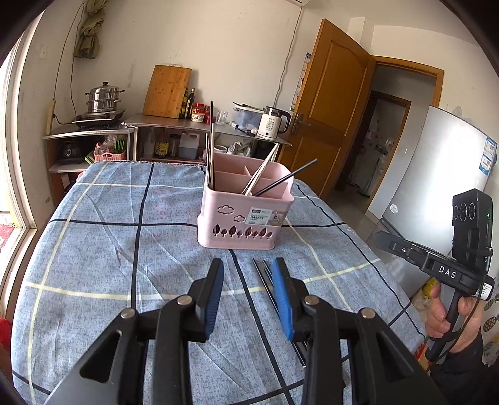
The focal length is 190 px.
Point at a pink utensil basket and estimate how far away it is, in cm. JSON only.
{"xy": [233, 220], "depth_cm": 31.1}
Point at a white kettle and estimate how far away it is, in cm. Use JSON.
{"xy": [271, 121], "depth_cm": 123.6}
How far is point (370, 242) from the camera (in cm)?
100.2
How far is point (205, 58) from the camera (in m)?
1.15
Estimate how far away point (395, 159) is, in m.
2.12
